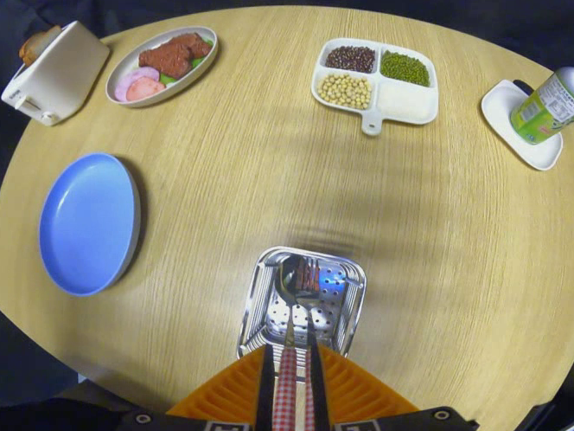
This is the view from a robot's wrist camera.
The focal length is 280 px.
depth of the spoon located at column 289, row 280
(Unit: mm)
It's about 243 mm away.
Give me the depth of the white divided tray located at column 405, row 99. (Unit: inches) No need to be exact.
I'd estimate 11 in.
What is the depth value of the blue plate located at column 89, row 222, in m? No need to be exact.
Roughly 0.31 m.
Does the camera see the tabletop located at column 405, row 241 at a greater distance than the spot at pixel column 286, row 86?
no
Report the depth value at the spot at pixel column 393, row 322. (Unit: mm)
Maybe 245 mm.
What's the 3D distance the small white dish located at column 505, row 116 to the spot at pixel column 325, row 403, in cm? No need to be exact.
It comes to 40 cm.
